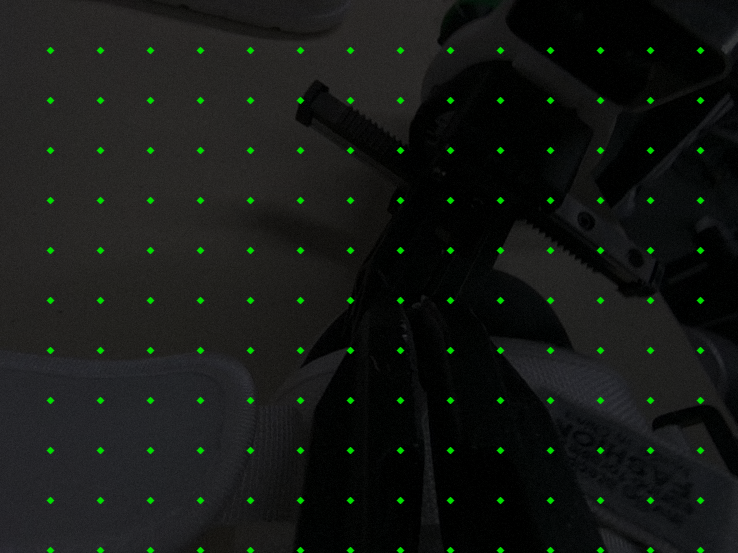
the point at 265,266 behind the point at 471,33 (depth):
53 mm
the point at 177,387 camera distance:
90 mm
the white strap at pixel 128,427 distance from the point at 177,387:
11 mm
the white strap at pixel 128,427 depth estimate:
86 mm
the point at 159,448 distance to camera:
83 mm
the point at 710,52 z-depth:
90 mm
